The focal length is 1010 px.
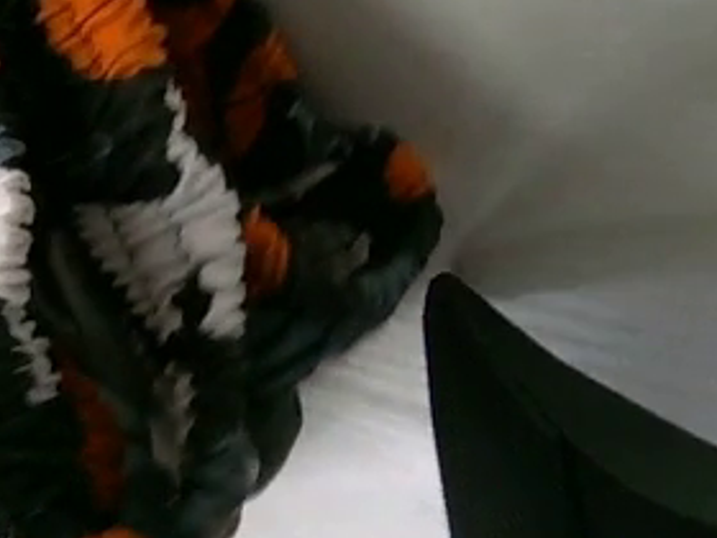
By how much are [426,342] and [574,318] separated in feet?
0.067

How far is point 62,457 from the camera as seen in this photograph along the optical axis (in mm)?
120

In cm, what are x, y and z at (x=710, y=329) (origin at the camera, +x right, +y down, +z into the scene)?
(4.1, 0.7, 12.3)

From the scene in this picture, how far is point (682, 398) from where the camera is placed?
0.134 meters

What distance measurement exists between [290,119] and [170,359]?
3.5cm

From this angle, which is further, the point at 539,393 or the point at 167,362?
the point at 167,362

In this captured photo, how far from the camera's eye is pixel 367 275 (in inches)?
5.10

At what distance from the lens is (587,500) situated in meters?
0.074

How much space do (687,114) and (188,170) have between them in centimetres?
5.4

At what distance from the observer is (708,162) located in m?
0.106

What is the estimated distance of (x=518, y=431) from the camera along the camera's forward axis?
9.2cm

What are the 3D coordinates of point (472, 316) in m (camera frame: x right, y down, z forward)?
(0.014, 0.006, 0.124)

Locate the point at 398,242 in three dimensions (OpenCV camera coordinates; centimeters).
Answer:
(0.5, -0.4, 13.1)

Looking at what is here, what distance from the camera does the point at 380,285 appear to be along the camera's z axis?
0.130 m

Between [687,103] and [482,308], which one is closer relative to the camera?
[687,103]

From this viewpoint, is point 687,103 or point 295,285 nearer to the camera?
point 687,103

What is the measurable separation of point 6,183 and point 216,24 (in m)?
0.036

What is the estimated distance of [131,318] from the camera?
0.118m

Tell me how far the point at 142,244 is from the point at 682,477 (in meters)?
0.064

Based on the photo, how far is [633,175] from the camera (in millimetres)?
113
